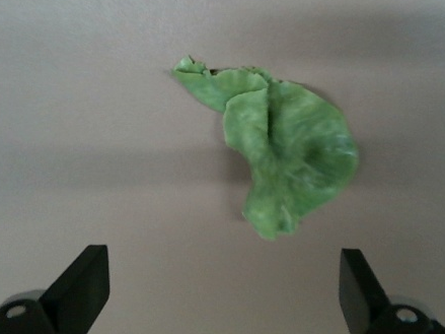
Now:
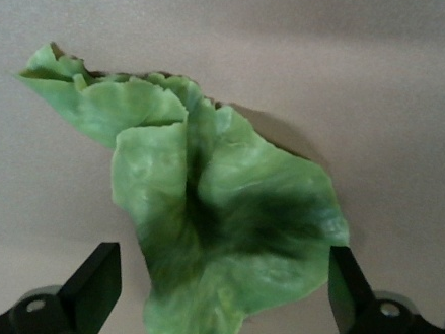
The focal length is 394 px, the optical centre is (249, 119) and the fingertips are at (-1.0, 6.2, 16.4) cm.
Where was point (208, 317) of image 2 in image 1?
[280, 212]
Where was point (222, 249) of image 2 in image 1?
[287, 167]
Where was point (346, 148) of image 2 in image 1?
[351, 100]
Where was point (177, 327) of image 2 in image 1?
[268, 209]
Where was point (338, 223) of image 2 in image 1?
[350, 146]
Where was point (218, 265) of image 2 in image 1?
[284, 179]
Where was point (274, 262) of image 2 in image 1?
[315, 175]
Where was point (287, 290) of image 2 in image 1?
[325, 193]
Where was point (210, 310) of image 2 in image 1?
[281, 208]
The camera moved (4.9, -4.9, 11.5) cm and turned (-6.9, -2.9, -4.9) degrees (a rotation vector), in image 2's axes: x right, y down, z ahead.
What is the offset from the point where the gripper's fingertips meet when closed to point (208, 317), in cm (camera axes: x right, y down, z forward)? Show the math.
Same point in image 1: (280, 212)
Lens distortion: small
With the camera's turn undone = (280, 212) rotated by (6.9, 2.9, 4.9) degrees = (293, 167)
Shift in y = 167 - 317 = -150 px
Pixels from centre = 167 - 119 = 48 px
Depth = (focal length * move down - pixels from centre * move ahead) / shift = (394 * (-4.9) - 48 * 11.5) / (-150) = (-1930.6 - 552) / (-150) = -2482.6 / (-150) = 16.6 cm
Right of the camera = (x - centre x) * depth / focal length = (208 - 249) * 16.6 / 394 = -1.7 cm
Down from the camera = (y - centre y) * depth / focal length = (317 - 119) * 16.6 / 394 = 8.3 cm
Offset = (right, down, depth) - fingertips = (-1.7, 8.3, 16.6) - (-1.0, 6.2, 16.4) = (-0.7, 2.1, 0.2) cm
If I closed now, would that point be between the fingertips? no
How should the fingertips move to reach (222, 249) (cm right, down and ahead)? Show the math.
Same point in image 1: (287, 167)
Lens distortion: small
With the camera's turn undone = (287, 167) rotated by (6.9, 2.9, 4.9) degrees = (305, 123)
Shift in y = 123 - 249 = -126 px
Pixels from centre = 123 - 119 = 4 px
Depth = (focal length * move down - pixels from centre * move ahead) / shift = (394 * (-4.9) - 4 * 11.5) / (-126) = (-1930.6 - 46) / (-126) = -1976.6 / (-126) = 15.7 cm
Right of the camera = (x - centre x) * depth / focal length = (222 - 249) * 15.7 / 394 = -1.1 cm
Down from the camera = (y - centre y) * depth / focal length = (249 - 119) * 15.7 / 394 = 5.2 cm
Offset = (right, down, depth) - fingertips = (-1.1, 5.2, 15.7) - (-1.0, 6.2, 16.4) = (-0.1, -1.0, -0.7) cm
If I closed now, would that point be between the fingertips? maybe
